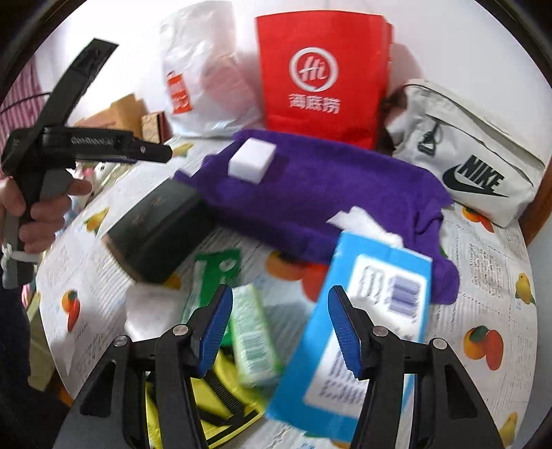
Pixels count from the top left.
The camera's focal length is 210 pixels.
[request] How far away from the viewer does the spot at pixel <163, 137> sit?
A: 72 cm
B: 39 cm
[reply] A
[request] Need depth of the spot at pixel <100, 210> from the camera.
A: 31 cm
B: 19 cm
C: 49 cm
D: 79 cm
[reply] A
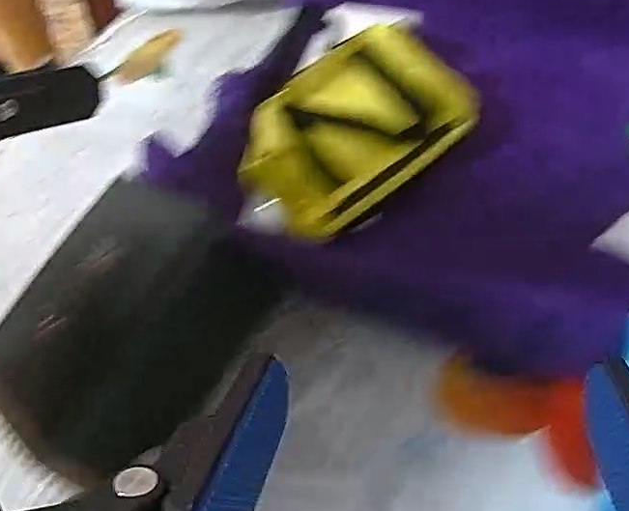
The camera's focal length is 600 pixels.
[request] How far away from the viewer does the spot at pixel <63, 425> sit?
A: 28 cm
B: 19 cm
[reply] B
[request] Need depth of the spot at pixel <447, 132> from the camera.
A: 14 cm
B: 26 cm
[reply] B
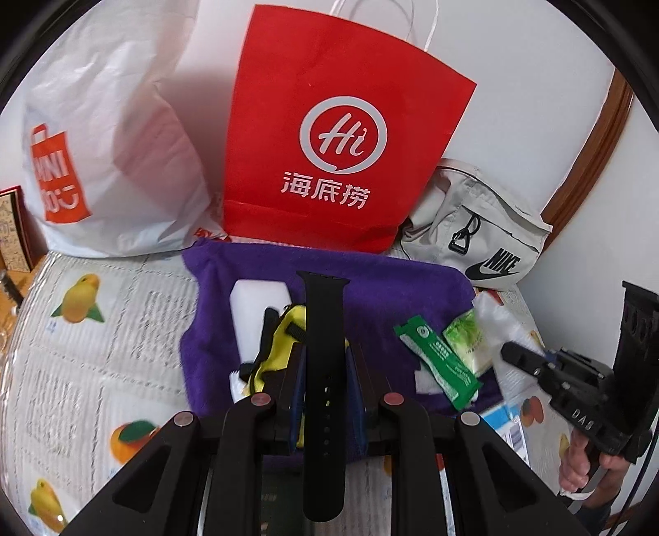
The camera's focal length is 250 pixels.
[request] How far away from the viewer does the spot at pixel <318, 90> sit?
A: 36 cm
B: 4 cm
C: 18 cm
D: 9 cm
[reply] C
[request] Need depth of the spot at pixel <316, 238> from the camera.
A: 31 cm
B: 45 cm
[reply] A
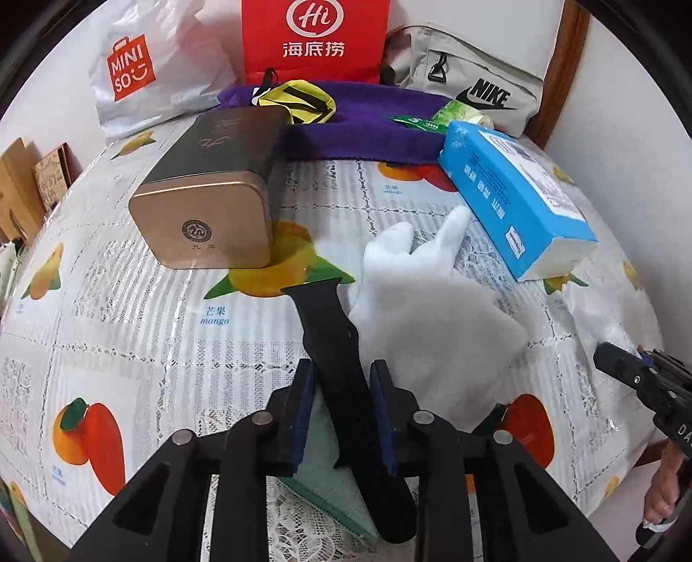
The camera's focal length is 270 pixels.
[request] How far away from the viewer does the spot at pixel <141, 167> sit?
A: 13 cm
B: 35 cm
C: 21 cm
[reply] C
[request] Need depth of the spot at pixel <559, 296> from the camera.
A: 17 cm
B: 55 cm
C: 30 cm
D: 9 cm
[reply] A
